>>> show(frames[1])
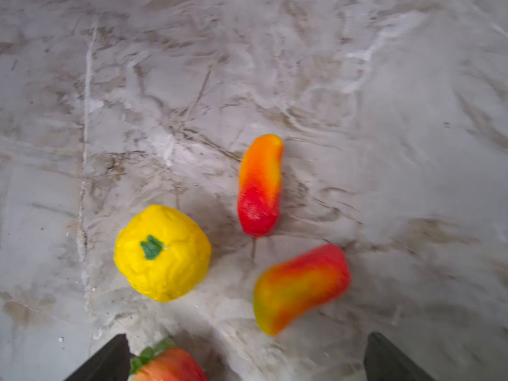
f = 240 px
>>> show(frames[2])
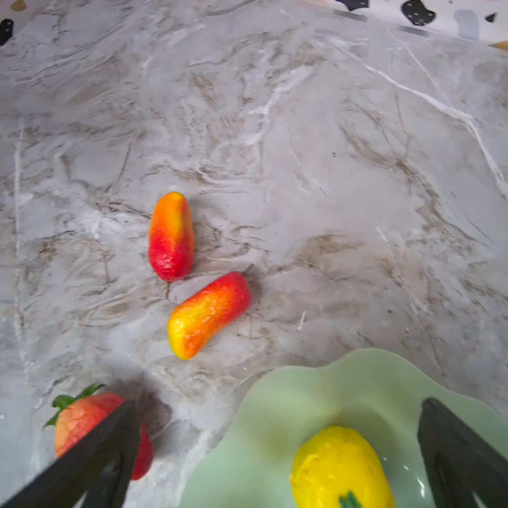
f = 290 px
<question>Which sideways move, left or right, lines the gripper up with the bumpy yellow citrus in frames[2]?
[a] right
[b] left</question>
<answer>a</answer>
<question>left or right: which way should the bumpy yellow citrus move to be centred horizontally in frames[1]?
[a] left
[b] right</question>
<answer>b</answer>
